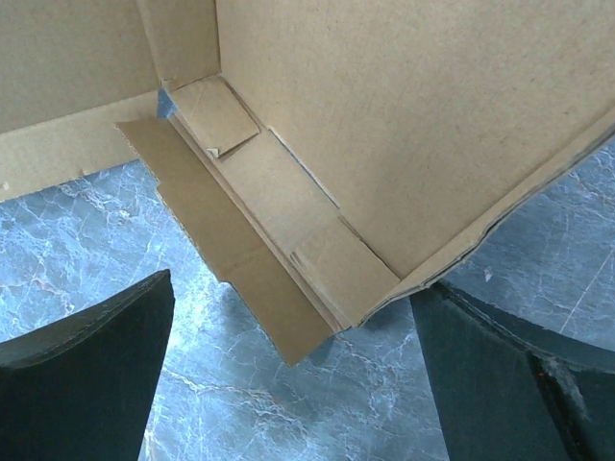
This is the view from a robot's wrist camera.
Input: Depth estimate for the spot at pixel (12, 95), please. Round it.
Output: 6 inches
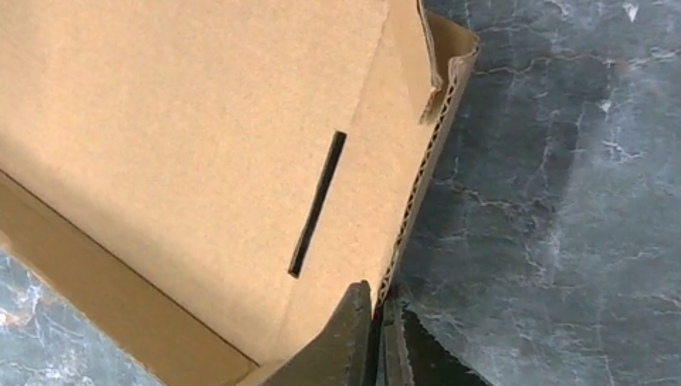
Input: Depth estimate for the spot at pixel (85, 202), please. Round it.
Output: 10 inches
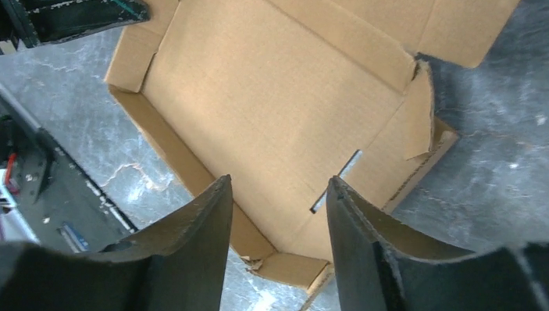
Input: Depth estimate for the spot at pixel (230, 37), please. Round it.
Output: 10 inches
